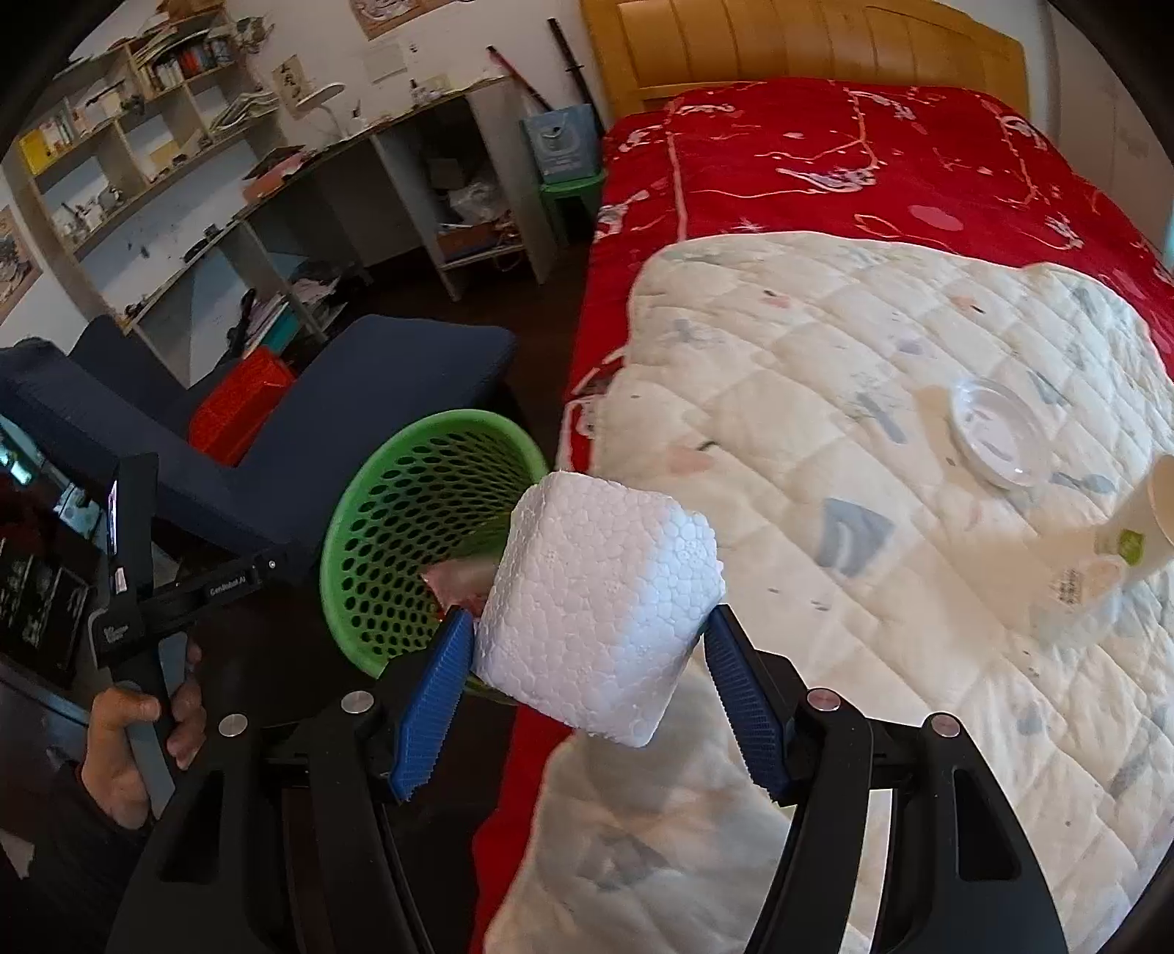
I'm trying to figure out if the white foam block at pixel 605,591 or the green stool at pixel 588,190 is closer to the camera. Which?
the white foam block
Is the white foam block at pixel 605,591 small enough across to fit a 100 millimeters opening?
yes
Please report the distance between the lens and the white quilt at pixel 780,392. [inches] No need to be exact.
10 inches
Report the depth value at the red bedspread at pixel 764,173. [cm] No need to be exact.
52 centimeters
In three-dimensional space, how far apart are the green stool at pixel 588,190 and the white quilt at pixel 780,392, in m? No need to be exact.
1.47 meters
